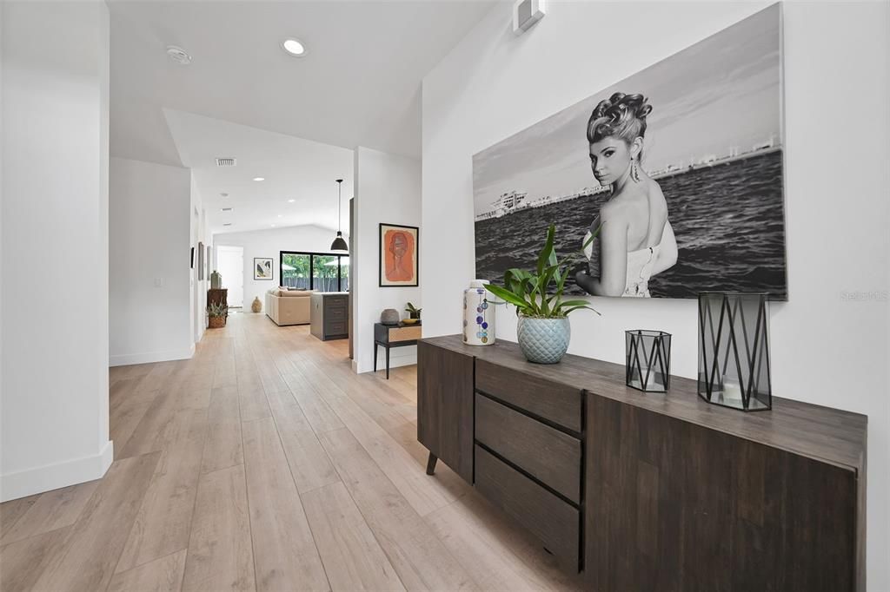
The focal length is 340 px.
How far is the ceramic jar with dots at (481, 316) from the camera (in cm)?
174.0
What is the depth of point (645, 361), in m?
1.046
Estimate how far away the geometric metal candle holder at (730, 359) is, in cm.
89.7
